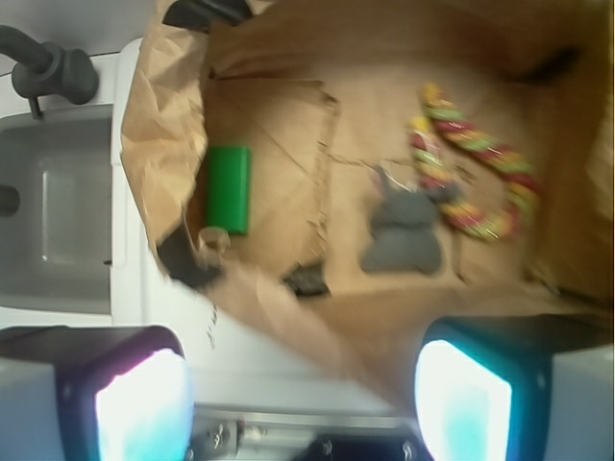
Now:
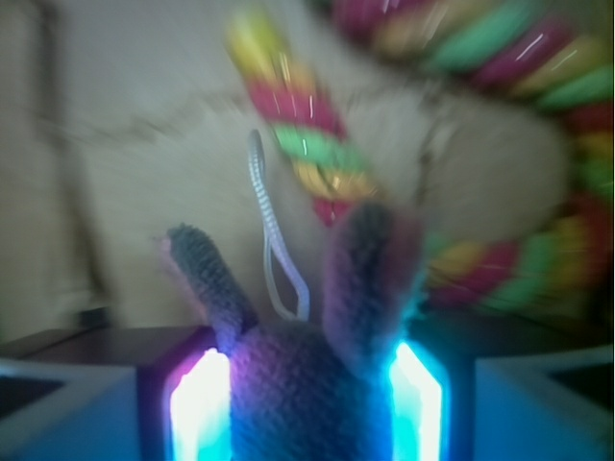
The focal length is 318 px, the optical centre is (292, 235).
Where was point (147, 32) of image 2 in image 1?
[374, 124]
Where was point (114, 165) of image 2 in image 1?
[346, 171]
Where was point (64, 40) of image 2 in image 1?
[338, 116]
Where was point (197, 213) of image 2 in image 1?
[375, 198]
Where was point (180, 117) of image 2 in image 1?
[378, 159]
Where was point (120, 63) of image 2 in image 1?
[360, 133]
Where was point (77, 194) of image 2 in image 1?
[326, 178]
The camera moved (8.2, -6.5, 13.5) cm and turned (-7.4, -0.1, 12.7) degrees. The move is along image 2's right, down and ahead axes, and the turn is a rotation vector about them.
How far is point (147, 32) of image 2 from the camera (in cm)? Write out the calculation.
Same point in image 1: (374, 124)
Lens distortion: too large to triangulate
Depth: about 8.9 cm
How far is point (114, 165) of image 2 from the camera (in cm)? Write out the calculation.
Same point in image 1: (346, 171)
Lens distortion: small
Without the rotation = (346, 171) rotated by (7.4, 0.1, -12.7) degrees = (328, 116)
Disparity in x = 328 - 114 = 214 px
Pixels from centre = 328 - 292 = 36 px
Depth = (focal length * move right - pixels from centre * move ahead) / disparity = (318 * 8.2 - 36 * 13.5) / 214 = (2607.6 - 486) / 214 = 2121.6 / 214 = 9.9 cm
